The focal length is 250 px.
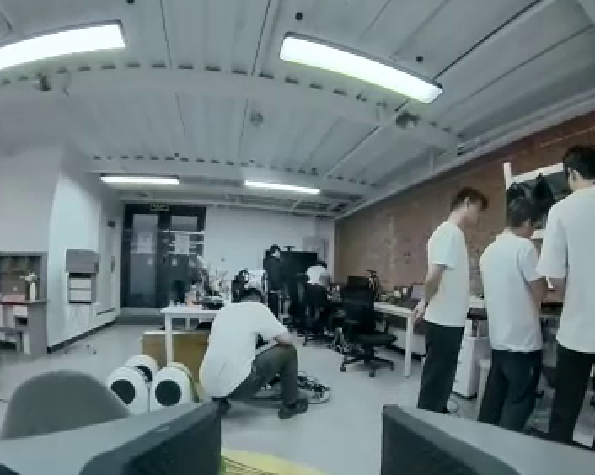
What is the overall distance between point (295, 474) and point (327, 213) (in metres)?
5.236

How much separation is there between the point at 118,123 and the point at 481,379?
185.63 inches

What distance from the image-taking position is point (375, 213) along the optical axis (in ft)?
14.587

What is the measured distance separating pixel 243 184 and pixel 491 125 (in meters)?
3.929

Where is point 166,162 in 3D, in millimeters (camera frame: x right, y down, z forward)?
(-2075, -1242, 3826)

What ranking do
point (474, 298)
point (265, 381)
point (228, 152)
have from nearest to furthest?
point (265, 381) → point (474, 298) → point (228, 152)

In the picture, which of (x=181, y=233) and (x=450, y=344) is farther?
(x=181, y=233)

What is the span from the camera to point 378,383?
7.401ft

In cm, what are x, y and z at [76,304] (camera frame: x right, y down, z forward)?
(-284.2, 74.4, 258.9)

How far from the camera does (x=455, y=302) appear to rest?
132.1 cm

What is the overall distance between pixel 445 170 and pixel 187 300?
3.320 meters

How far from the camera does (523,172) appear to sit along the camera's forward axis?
1.969 metres

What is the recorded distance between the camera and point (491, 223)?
7.512 feet

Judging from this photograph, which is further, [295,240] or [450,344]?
[295,240]

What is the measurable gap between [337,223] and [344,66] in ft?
13.576

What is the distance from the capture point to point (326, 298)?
377.0cm

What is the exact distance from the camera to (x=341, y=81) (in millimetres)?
2242

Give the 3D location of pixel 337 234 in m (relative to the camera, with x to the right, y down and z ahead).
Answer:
(0.882, -0.065, 5.555)

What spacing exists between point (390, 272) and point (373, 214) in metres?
1.152

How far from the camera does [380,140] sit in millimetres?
3166

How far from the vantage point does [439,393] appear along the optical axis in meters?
1.216

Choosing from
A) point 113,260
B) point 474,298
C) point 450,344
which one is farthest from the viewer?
point 113,260
